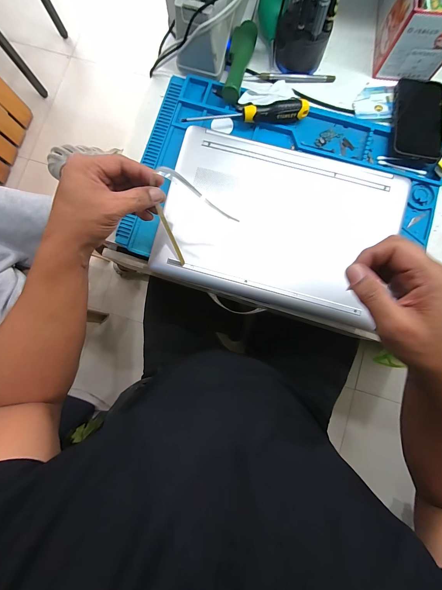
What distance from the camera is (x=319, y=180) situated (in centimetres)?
37.8

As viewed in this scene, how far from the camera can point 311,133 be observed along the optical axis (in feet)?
1.33

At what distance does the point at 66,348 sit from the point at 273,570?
1.043 feet

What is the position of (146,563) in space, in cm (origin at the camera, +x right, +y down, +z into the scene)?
(-4.8, 17.2, 15.6)

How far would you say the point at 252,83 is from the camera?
1.394 feet

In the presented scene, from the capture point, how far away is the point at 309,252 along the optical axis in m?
0.35

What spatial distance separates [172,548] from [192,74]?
23.83 inches

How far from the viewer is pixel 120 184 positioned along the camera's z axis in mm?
304

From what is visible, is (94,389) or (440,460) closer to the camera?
(440,460)

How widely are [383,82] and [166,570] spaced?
685 mm

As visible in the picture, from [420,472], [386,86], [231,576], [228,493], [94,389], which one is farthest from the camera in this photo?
[94,389]

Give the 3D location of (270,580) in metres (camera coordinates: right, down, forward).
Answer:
(0.031, 0.178, 0.151)

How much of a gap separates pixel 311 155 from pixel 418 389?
1.190ft

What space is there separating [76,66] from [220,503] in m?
1.93

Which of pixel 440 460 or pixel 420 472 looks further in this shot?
pixel 420 472

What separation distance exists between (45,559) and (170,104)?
565mm

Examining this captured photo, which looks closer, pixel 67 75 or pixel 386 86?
pixel 386 86

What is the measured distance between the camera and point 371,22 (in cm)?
43.4

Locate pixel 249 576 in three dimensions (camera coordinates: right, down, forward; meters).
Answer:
(0.018, 0.178, 0.154)

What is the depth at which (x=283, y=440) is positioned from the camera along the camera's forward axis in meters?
0.27

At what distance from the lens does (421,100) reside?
43.1 cm

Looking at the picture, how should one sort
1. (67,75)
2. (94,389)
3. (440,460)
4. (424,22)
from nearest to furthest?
(440,460) → (424,22) → (94,389) → (67,75)

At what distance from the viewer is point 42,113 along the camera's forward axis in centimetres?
125.7
